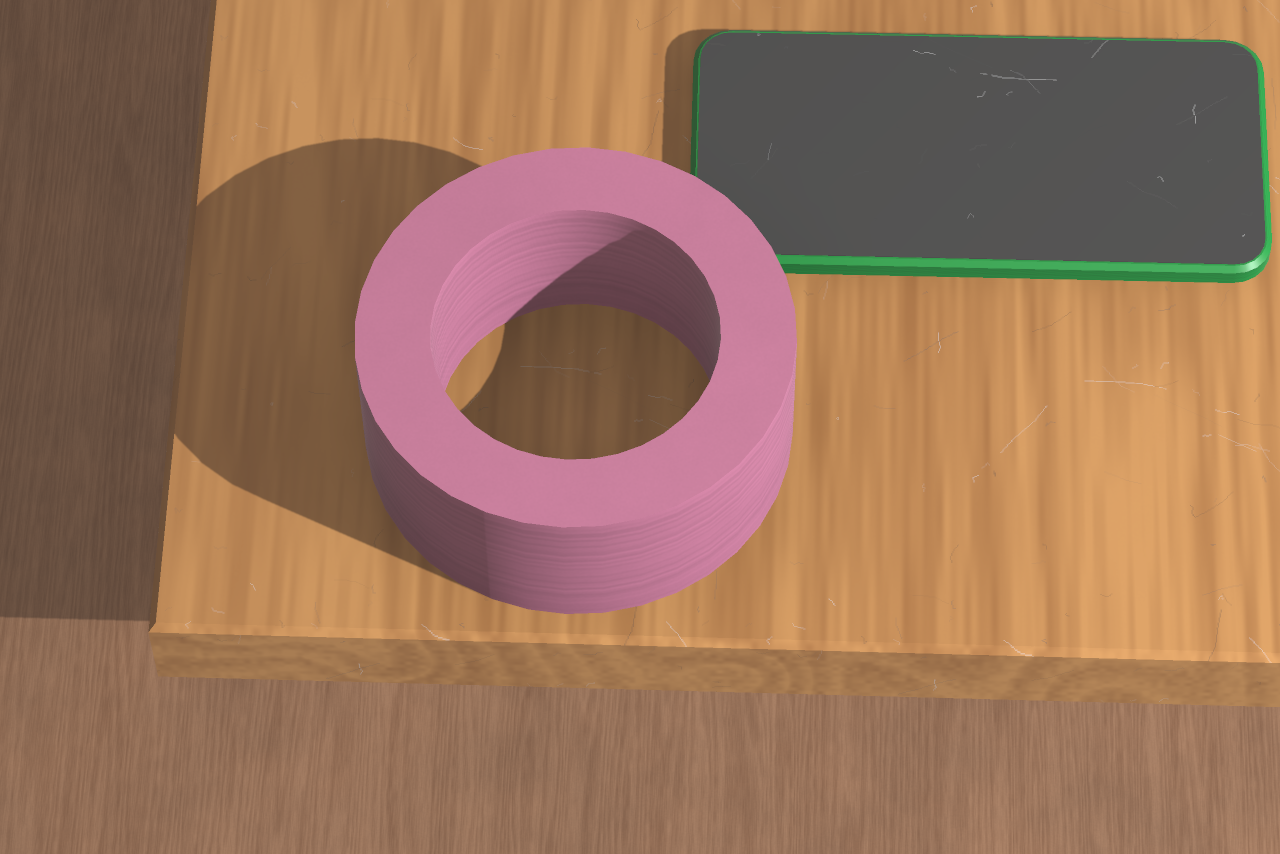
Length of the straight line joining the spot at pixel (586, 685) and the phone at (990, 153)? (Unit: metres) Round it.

Looks like 0.2 m.

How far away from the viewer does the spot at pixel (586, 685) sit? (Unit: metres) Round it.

The camera is 1.2 m from the spot at pixel (586, 685).

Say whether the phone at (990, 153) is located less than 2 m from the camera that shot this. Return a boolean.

true

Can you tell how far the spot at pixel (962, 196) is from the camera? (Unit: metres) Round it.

About 1.2 m.

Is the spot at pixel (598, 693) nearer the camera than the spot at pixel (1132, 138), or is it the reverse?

The nearer one is the spot at pixel (1132, 138).

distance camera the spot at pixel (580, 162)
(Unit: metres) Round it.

It's 1.2 m away.

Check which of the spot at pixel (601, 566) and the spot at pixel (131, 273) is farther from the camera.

the spot at pixel (131, 273)

